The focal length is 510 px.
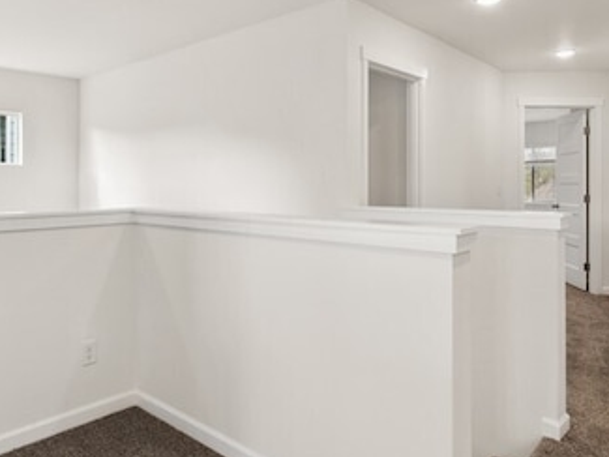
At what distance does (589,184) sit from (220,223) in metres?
4.86

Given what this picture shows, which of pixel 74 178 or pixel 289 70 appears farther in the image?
pixel 74 178

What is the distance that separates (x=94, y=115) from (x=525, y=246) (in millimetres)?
4858

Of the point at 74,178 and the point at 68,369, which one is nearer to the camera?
the point at 68,369

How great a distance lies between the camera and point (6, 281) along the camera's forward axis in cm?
235

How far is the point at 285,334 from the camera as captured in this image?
2127 mm

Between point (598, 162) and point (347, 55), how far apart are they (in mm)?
3821

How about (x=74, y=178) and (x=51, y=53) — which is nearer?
(x=51, y=53)

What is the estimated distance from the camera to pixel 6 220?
7.62 ft

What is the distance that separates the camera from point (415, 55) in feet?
12.8

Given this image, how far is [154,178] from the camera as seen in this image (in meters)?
4.78

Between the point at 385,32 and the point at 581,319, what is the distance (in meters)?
3.15

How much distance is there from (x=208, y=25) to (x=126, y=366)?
2.51 metres

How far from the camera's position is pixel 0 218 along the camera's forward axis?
2307 mm

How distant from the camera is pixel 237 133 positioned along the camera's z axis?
12.9 ft

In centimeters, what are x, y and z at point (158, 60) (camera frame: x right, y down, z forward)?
(-141, -163, 467)

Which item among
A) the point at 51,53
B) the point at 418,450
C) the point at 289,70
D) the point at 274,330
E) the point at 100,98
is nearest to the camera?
the point at 418,450

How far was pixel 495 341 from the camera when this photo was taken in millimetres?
2599

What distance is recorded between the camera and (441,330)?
5.41 ft

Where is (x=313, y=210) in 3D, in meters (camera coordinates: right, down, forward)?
(0.06, -0.14, 3.46)

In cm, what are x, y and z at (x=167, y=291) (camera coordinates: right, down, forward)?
(-72, 31, 266)

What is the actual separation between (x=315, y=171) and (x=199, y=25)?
4.99ft

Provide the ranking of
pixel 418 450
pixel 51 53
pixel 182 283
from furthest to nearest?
1. pixel 51 53
2. pixel 182 283
3. pixel 418 450
